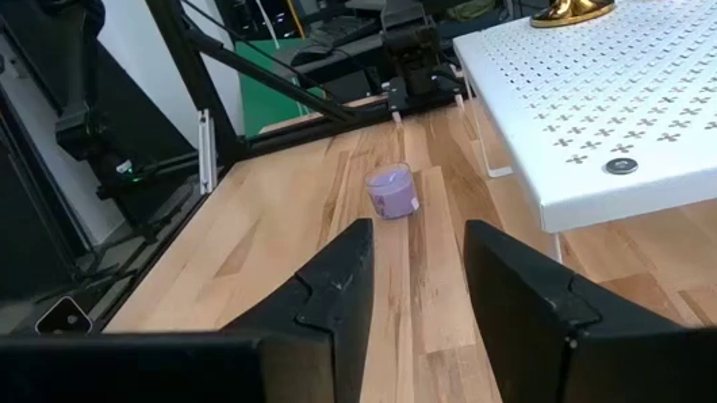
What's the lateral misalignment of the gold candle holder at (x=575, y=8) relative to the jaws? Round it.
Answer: Just about 14 centimeters right.
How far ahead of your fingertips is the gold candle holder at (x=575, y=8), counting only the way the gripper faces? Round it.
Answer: Looks like 27 centimeters.
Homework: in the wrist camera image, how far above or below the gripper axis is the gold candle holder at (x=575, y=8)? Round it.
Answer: 5 centimeters up relative to the gripper axis.
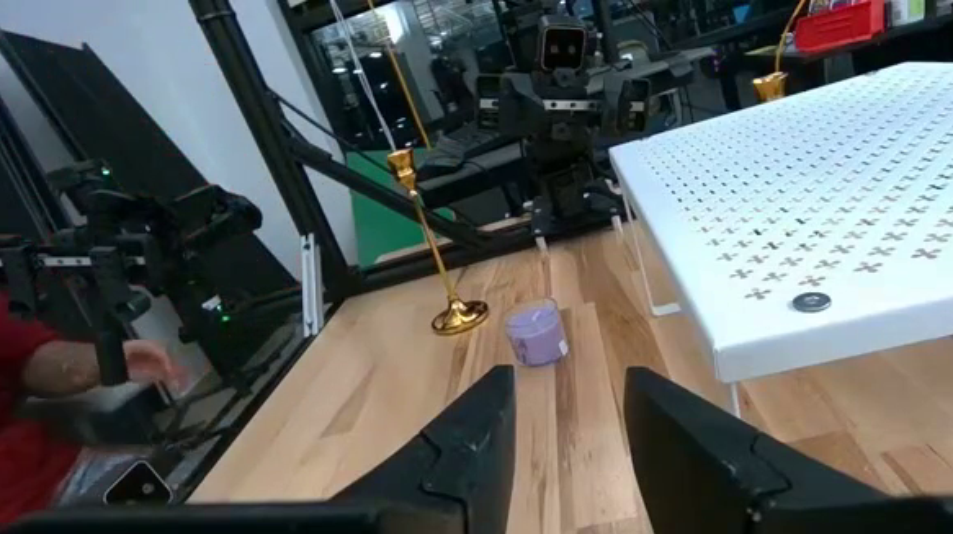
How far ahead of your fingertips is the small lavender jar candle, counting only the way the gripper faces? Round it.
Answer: Looks like 32 centimeters.
